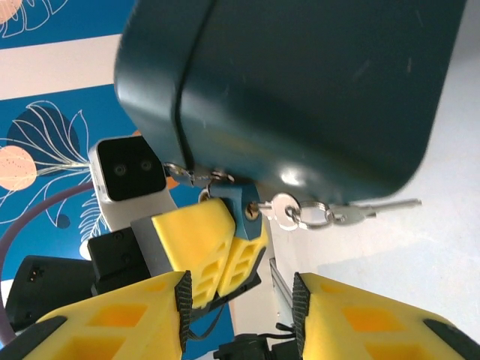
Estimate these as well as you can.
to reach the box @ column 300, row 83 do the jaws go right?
yes
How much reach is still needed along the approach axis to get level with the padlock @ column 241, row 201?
36 mm
